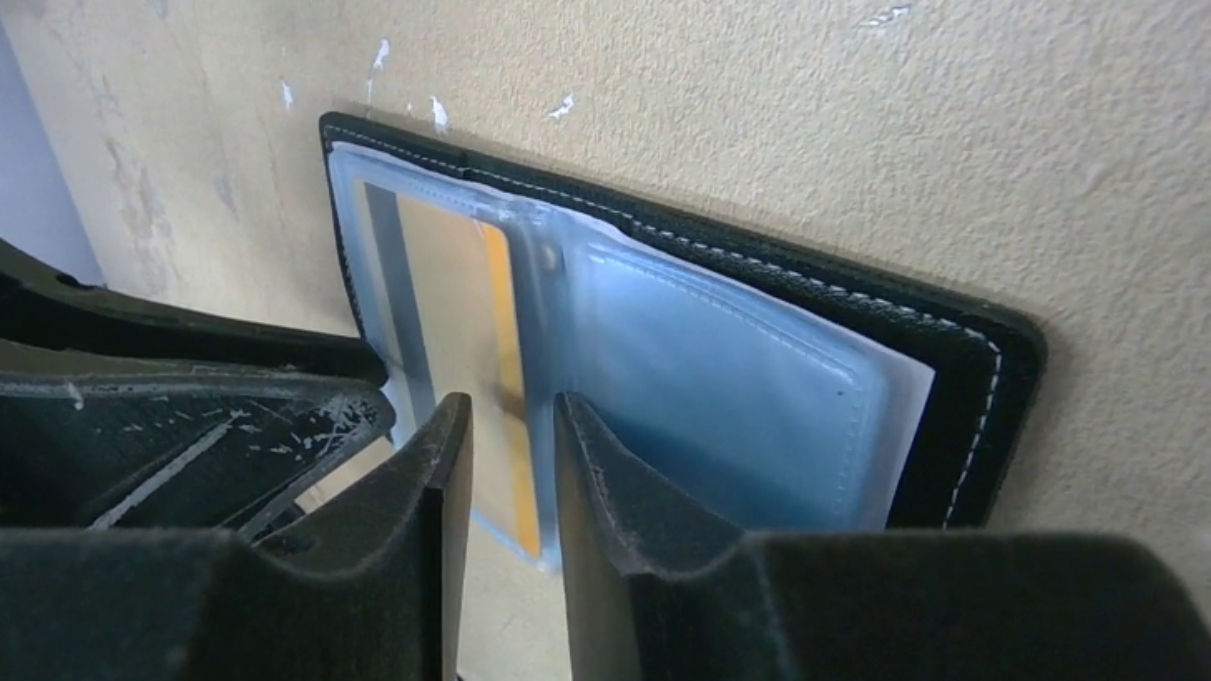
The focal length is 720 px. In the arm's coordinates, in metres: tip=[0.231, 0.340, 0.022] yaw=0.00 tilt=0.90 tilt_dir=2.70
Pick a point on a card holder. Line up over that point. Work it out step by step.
Card holder: at (813, 384)
Spot straight below the gripper: (522, 399)
Offset right in the picture ≈ 0.057 m
Offset up in the picture ≈ 0.034 m
Picture right, in the arm's axes = (cos(yaw), sin(yaw)) = (cos(0.00), sin(0.00)) = (1.000, 0.000)
Picture up, in the arm's axes = (-sin(yaw), cos(yaw)) = (0.000, 1.000)
Move = offset right × picture right + offset up × picture up = 0.057 × (1.000, 0.000) + 0.034 × (0.000, 1.000) = (0.057, 0.034) m
New position = tip + move = (0.231, 0.340) + (0.057, 0.034) = (0.288, 0.374) m
Length of the move = √(0.057² + 0.034²) = 0.066 m
Lined up to begin with (within 0.02 m)? 0.066 ≥ 0.02, so no
